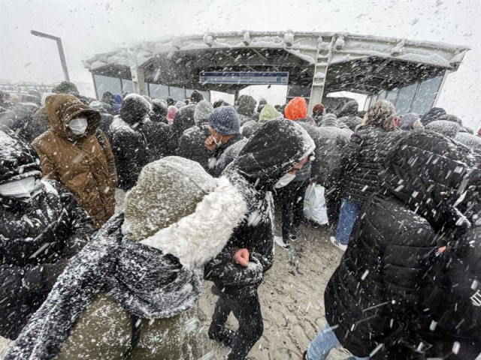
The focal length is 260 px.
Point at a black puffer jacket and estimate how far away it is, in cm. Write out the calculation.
Pixel: (258, 200)
Edge pixels: (230, 293), (282, 119)
Apparent size = sqrt((282 - 230)**2 + (293 - 119)**2) = 182 px
True size ~ 94.4 cm
Distance from the camera = focal length * true size / apparent size = 260 * 94.4 / 182 = 134.9 cm
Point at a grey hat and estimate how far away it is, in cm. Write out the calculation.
Pixel: (225, 121)
Edge pixels: (211, 113), (240, 130)
Apparent size = sqrt((240 - 211)**2 + (130 - 113)**2) = 34 px
True size ~ 27.0 cm
Distance from the camera = focal length * true size / apparent size = 260 * 27.0 / 34 = 206.5 cm
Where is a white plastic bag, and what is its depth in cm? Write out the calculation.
Pixel: (316, 204)
Edge pixels: (312, 184), (319, 223)
Apparent size = sqrt((319 - 312)**2 + (223 - 184)**2) = 40 px
True size ~ 45.8 cm
Distance from the camera = focal length * true size / apparent size = 260 * 45.8 / 40 = 297.7 cm
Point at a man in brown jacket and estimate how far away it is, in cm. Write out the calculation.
Pixel: (78, 155)
Edge pixels: (54, 95), (105, 221)
Apparent size = sqrt((105 - 54)**2 + (221 - 95)**2) = 136 px
True size ~ 97.3 cm
Distance from the camera = focal length * true size / apparent size = 260 * 97.3 / 136 = 186.0 cm
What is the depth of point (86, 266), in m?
0.99
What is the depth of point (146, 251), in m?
0.98
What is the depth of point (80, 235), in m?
1.39
